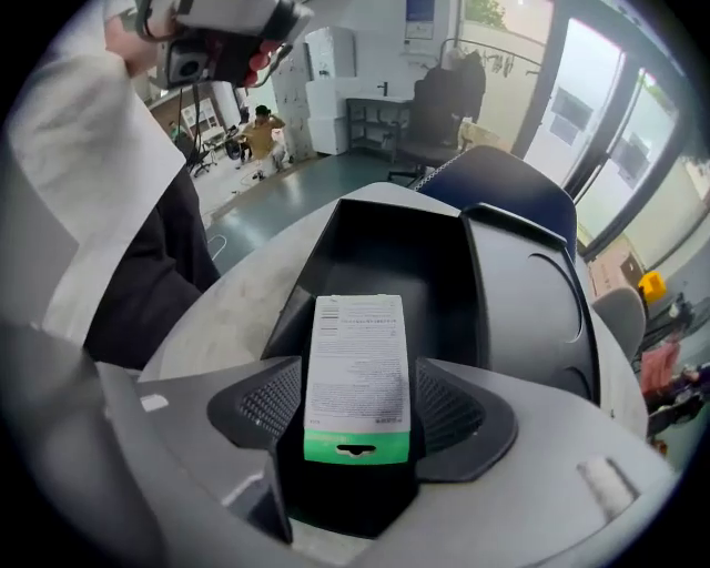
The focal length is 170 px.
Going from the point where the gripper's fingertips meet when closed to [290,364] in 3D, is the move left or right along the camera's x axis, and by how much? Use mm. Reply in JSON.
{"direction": "left", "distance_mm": 28}

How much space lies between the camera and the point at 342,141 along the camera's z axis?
192.6 centimetres

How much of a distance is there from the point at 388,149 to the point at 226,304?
90.05 inches

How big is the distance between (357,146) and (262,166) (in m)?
1.431

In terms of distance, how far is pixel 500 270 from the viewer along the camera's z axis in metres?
0.099

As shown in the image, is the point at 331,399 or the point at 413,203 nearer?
the point at 331,399

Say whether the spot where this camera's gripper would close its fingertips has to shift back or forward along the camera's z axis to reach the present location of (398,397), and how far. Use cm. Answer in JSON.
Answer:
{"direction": "back", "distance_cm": 2.2}

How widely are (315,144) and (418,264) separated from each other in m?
2.784

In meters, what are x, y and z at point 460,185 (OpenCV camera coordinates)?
(0.222, -0.198, 0.293)

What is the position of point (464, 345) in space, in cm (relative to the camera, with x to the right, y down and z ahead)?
(7.0, 4.3, 9.3)

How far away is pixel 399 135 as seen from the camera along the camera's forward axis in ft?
4.913

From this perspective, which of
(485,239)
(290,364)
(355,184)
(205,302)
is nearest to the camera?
(290,364)

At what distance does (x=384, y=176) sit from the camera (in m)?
1.643

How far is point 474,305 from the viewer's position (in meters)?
0.092

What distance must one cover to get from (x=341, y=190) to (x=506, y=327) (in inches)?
69.32

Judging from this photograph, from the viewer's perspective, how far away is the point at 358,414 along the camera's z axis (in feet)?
0.263

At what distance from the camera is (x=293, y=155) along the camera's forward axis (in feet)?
6.812

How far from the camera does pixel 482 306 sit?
0.281 feet

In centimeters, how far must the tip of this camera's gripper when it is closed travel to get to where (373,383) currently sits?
2.6

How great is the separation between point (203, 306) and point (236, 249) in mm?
1371

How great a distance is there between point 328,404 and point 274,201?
188.7 cm

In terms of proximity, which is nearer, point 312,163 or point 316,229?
point 316,229

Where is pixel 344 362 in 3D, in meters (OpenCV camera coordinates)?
(-0.007, 0.049, 0.094)

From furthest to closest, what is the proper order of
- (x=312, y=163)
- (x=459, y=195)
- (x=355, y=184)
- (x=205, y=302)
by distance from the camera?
1. (x=312, y=163)
2. (x=355, y=184)
3. (x=459, y=195)
4. (x=205, y=302)

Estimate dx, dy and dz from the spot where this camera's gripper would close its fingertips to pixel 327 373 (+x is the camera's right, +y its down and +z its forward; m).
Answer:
(-0.009, 0.002, -0.016)

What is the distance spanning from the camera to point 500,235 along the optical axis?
12.0cm
